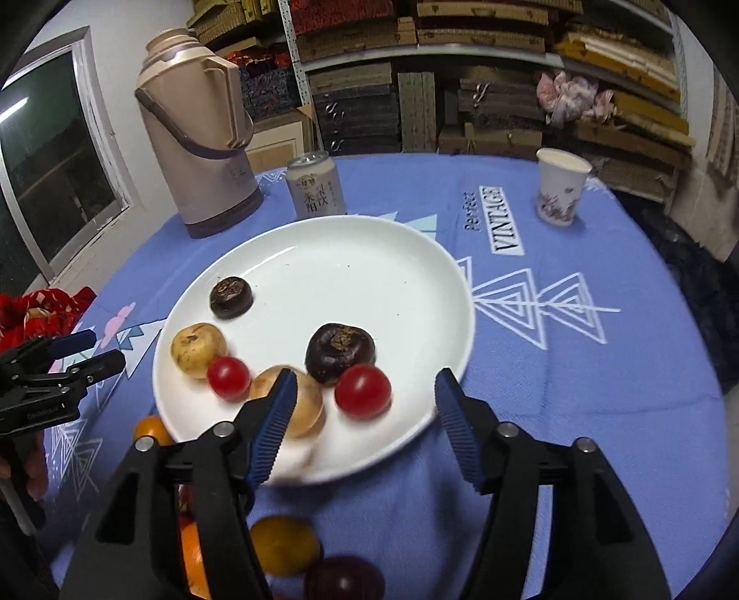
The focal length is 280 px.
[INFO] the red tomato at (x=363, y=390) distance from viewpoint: 15.1 cm
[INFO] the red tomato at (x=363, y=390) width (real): 3.1 cm
